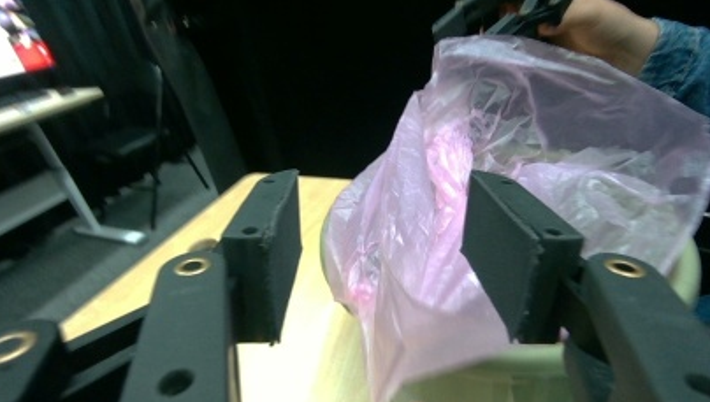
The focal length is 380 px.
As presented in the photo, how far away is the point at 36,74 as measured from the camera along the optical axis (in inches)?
70.91

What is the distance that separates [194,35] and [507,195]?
1643 millimetres

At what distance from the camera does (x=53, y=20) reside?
6.534ft

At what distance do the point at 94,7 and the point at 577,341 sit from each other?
9.316ft

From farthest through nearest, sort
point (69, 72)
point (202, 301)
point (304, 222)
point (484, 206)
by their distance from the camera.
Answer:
point (69, 72)
point (304, 222)
point (484, 206)
point (202, 301)

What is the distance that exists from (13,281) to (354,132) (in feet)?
5.737

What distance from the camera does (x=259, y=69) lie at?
1.466 meters

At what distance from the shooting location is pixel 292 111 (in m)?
1.500

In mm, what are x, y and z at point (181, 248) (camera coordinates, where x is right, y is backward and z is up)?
(-286, -629, -79)

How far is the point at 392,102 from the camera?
4.229 feet

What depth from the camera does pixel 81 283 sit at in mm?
1675

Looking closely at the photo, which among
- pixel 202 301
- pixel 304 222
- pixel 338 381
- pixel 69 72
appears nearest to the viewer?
pixel 202 301

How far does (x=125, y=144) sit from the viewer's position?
191.0cm

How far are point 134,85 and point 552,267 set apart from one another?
252.6 cm

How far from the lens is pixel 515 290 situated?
0.276 feet

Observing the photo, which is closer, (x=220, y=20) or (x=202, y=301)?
(x=202, y=301)

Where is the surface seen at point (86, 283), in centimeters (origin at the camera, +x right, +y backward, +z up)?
(-118.3, -167.0, -36.5)

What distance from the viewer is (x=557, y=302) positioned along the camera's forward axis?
0.079 m

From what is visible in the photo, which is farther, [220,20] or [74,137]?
[74,137]

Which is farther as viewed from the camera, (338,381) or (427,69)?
(427,69)

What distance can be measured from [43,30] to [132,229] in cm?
112.8

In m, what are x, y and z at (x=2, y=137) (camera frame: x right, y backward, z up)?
(-1.662, -1.776, 0.298)

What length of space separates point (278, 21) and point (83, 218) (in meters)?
1.513
